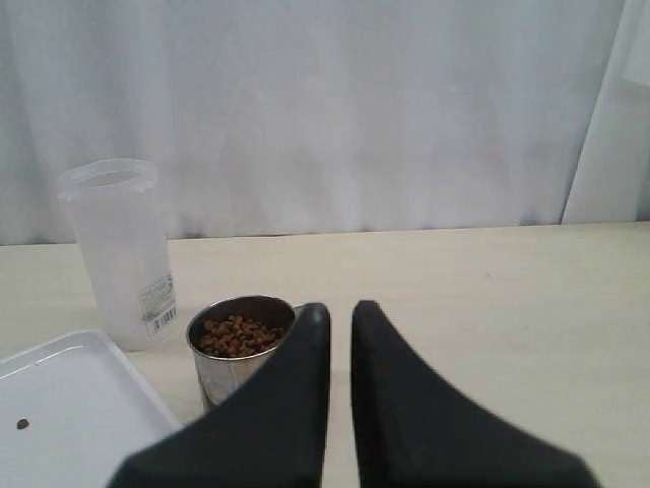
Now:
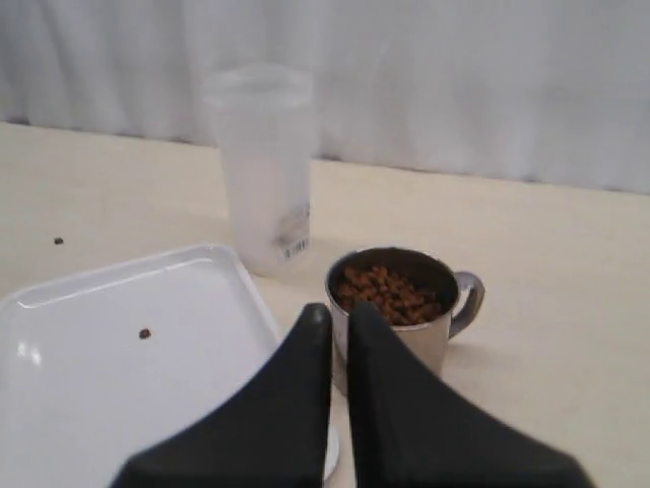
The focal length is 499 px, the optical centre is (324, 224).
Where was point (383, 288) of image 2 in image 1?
[239, 332]
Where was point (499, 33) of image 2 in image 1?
[312, 117]
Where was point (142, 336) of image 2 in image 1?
[21, 426]
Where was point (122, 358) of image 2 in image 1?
[1, 450]
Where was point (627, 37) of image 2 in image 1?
[405, 111]
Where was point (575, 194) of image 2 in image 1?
[398, 235]
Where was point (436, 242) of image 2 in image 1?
[290, 292]
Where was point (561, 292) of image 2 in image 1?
[390, 312]
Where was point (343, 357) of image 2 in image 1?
[212, 398]
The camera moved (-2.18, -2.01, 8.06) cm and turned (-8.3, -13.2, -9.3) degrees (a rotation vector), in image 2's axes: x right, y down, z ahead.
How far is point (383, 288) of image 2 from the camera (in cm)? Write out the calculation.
Same point in image 1: (239, 332)
Lens distortion: small
Without the rotation = (239, 332) rotated by (8.3, 13.2, 9.3) degrees = (345, 252)
Parallax in x = 345 - 383 = -38 px
Pixels from centre = 345 - 324 = 21 px
Depth = (focal length · move right - pixels from centre · move ahead) / parallax = (499 · (-2.18) - 21 · 8.06) / (-38) = (-1087.82 - 169.26) / (-38) = -1257.08 / (-38) = 33.1 cm
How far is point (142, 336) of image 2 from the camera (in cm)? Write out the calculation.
Same point in image 1: (21, 426)
Lens distortion: small
Without the rotation = (21, 426) rotated by (8.3, 13.2, 9.3) degrees = (150, 295)
Parallax in y = 295 - 336 = -41 px
Pixels from centre = 295 - 224 = 71 px
Depth = (focal length · move down - pixels from centre · move ahead) / parallax = (499 · (-2.01) - 71 · 8.06) / (-41) = (-1002.99 - 572.26) / (-41) = -1575.25 / (-41) = 38.4 cm
